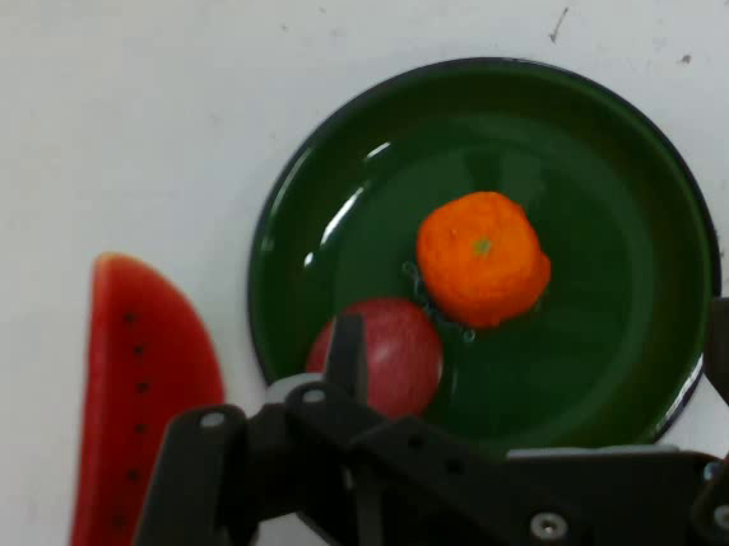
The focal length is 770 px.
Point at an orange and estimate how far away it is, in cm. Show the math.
Pixel: (482, 260)
Opposite edges: (452, 201), (510, 317)
Span in the image = √((510 − 452)² + (317 − 201)²) = 130 px
Actual span ≈ 6.1 cm
Distance from the camera = focal length × actual span / span in the image = 770 × 6.1 / 130 = 36.1 cm
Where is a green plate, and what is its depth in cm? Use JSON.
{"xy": [595, 368], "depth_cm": 36.6}
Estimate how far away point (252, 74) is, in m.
0.46
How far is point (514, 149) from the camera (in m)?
0.41
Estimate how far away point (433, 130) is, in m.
0.42
